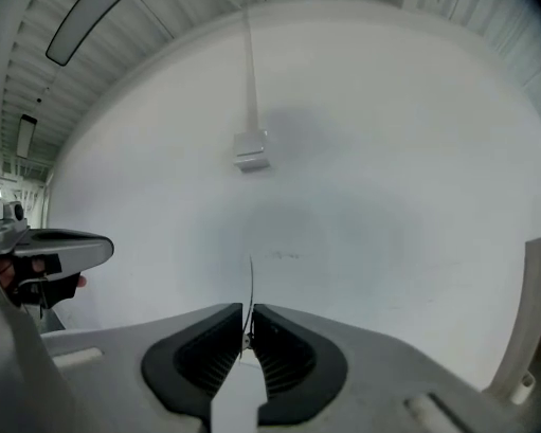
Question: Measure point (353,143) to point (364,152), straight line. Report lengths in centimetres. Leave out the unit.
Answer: 3.6

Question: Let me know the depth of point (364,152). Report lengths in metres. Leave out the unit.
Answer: 0.349

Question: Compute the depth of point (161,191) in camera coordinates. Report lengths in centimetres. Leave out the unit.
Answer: 45.5

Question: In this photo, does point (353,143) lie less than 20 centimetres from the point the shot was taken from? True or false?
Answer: False.

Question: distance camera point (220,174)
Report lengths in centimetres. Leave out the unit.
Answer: 41.6

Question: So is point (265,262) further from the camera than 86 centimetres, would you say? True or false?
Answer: False.

